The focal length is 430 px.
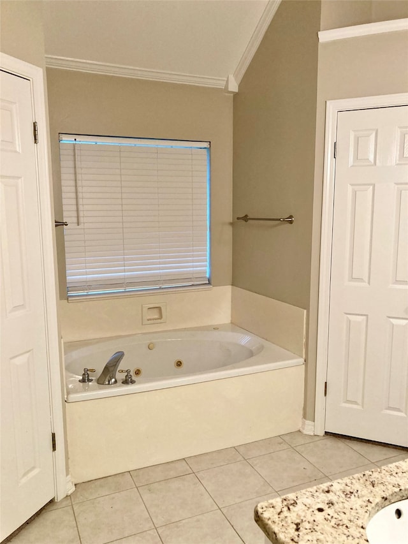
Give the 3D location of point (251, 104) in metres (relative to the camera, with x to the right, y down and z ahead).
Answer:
(0.35, -1.23, 3.19)

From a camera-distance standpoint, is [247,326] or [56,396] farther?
[247,326]

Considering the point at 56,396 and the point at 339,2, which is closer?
the point at 56,396

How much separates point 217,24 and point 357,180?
4.71 feet

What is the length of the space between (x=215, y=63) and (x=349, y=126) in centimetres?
124

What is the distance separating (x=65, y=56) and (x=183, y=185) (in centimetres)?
118

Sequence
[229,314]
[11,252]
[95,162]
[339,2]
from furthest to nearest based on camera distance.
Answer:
[229,314]
[95,162]
[339,2]
[11,252]

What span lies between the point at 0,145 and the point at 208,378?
5.35 ft

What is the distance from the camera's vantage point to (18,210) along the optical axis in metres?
1.87

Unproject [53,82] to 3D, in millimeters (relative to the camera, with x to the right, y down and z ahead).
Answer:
(-995, -1255, 2867)

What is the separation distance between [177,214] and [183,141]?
21.8 inches

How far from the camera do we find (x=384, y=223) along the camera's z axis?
2484mm

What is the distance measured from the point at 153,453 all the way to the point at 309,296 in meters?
1.31

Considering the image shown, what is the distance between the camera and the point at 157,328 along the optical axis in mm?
3367

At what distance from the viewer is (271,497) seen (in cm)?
211

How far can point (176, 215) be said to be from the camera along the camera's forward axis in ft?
11.1

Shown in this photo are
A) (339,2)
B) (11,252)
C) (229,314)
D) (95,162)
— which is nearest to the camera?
(11,252)

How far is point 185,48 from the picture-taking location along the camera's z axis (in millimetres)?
3008

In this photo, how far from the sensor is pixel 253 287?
10.9 feet

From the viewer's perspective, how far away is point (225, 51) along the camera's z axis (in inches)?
122

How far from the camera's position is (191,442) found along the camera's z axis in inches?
100

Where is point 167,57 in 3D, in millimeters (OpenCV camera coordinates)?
(-252, -1505, 3031)

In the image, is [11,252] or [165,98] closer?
[11,252]
